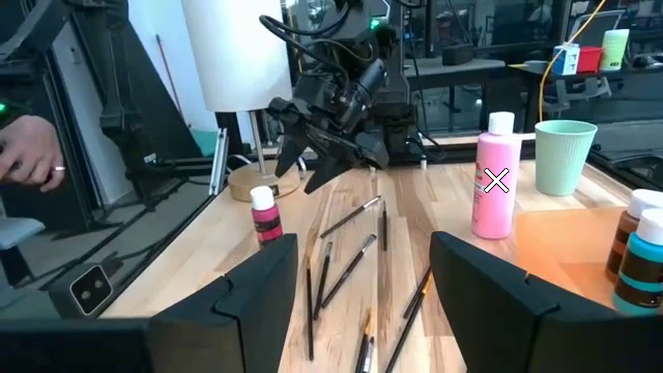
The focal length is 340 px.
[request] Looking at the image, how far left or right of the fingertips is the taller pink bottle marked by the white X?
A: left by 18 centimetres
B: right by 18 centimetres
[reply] B
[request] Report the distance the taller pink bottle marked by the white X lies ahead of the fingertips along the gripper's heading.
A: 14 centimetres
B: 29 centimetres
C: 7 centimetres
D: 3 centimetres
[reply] B
